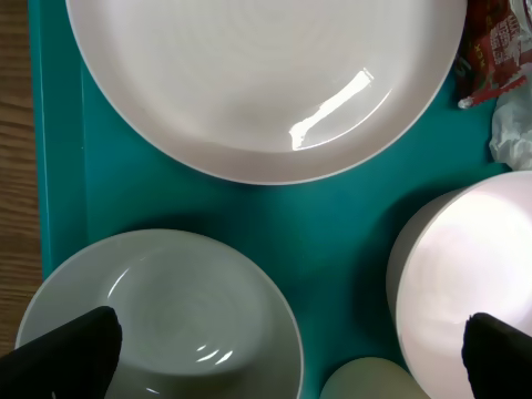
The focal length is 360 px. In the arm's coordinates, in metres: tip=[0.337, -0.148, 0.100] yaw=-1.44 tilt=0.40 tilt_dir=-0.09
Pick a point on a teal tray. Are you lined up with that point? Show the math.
Teal tray: pixel (316, 228)
Where the gripper would land: (275, 250)
Gap right in the picture: about 0.022 m
Gap up in the picture: about 0.012 m
Picture right, in the arm's axes = (cos(yaw), sin(yaw)) = (cos(-1.44), sin(-1.44)) = (0.130, -0.991)
Picture up, in the arm's axes = (-sin(yaw), cos(yaw)) = (0.991, 0.130)
Move = gap right * picture right + gap up * picture up = 0.022 * (0.130, -0.991) + 0.012 * (0.991, 0.130) = (0.015, -0.020) m
Target = tip + move = (0.337, -0.148) + (0.015, -0.020) = (0.352, -0.168) m
Length of the move = sqrt(0.015^2 + (-0.020)^2) = 0.025 m
Lined up (within 0.02 m)? 0.025 >= 0.02, so no
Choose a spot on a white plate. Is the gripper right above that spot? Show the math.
White plate: pixel (272, 89)
Where the gripper would land: (275, 250)
Gap right in the picture: about -0.002 m
Gap up in the picture: about 0.086 m
Picture right, in the arm's axes = (cos(yaw), sin(yaw)) = (cos(-1.44), sin(-1.44)) = (0.130, -0.991)
Picture up, in the arm's axes = (-sin(yaw), cos(yaw)) = (0.991, 0.130)
Move = gap right * picture right + gap up * picture up = -0.002 * (0.130, -0.991) + 0.086 * (0.991, 0.130) = (0.085, 0.013) m
Target = tip + move = (0.337, -0.148) + (0.085, 0.013) = (0.422, -0.135) m
Length of the move = sqrt(0.085^2 + 0.013^2) = 0.086 m
Lined up (within 0.02 m)? 0.086 >= 0.02, so no
